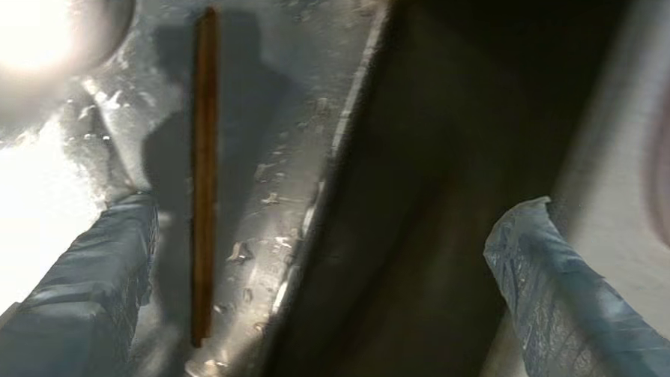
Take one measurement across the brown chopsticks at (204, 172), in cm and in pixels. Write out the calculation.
True span ≈ 24.8 cm
Endpoints: (201, 345), (207, 8)
Span in pixels = √((207 - 201)² + (345 - 8)²) = 337 px
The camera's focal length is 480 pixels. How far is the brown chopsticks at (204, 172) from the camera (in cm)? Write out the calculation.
Distance from the camera = focal length · true span / span in pixels = 480 · 24.8 / 337 = 35.3 cm
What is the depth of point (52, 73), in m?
0.32
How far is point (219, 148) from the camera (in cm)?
36.1
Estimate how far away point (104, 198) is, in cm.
34.5
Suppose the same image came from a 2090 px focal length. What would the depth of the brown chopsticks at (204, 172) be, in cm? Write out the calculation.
Distance from the camera = focal length · true span / span in pixels = 2090 · 24.8 / 337 = 153.8 cm
